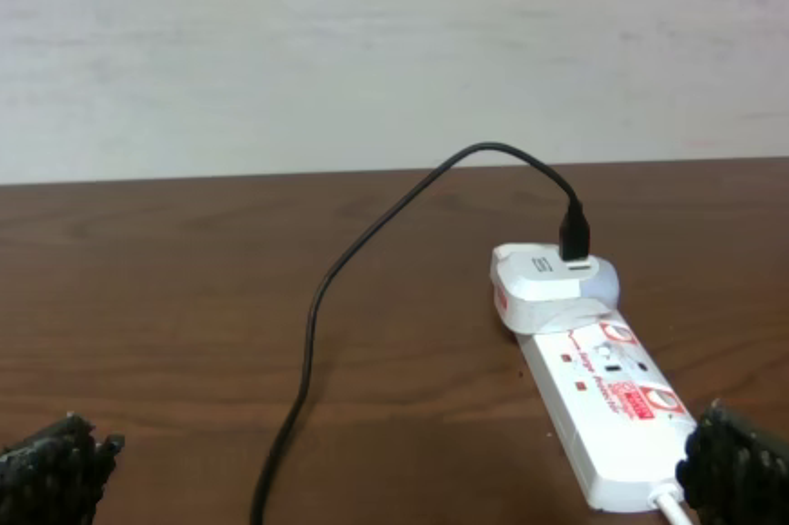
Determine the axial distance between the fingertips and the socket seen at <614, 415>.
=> Around 0.158 m forward.
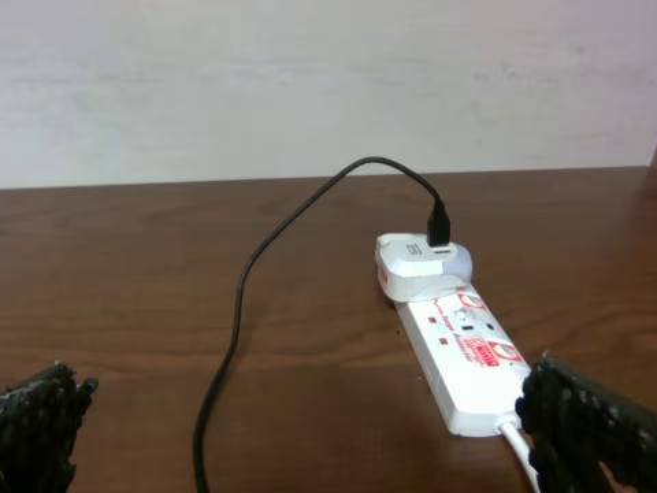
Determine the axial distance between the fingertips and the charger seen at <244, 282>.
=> Around 0.287 m forward.
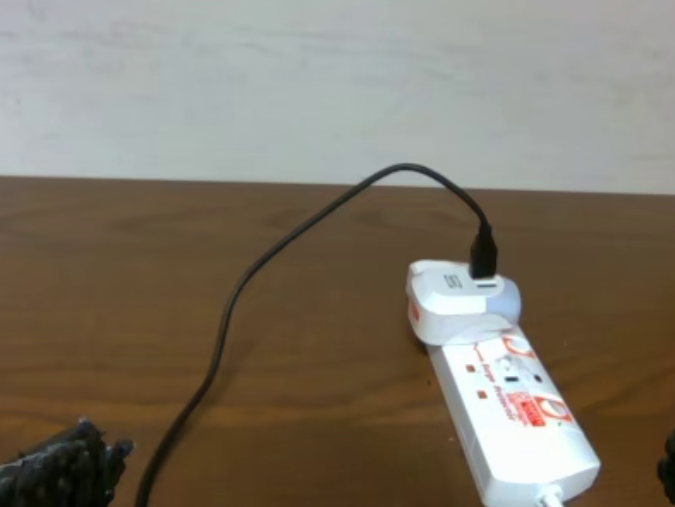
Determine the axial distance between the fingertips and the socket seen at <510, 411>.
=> Around 0.173 m forward.
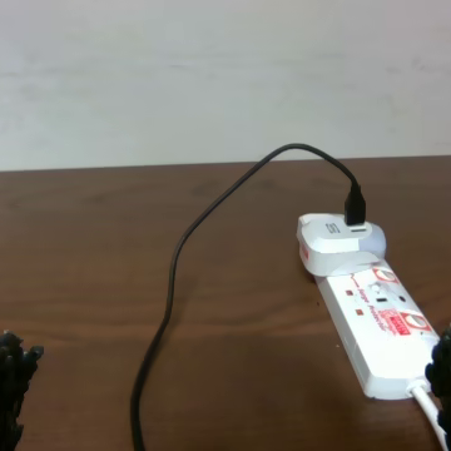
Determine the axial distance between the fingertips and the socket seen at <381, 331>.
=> Around 0.159 m forward.
